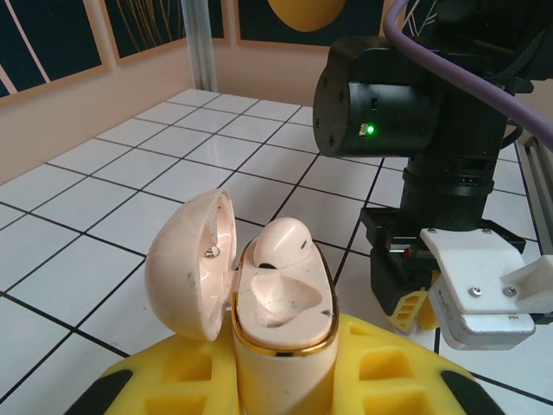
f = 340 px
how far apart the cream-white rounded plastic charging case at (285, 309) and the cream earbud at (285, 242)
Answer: 0.018 metres.
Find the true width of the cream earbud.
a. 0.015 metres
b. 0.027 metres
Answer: a
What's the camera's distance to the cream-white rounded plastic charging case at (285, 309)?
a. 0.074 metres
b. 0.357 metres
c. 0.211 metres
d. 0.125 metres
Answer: a
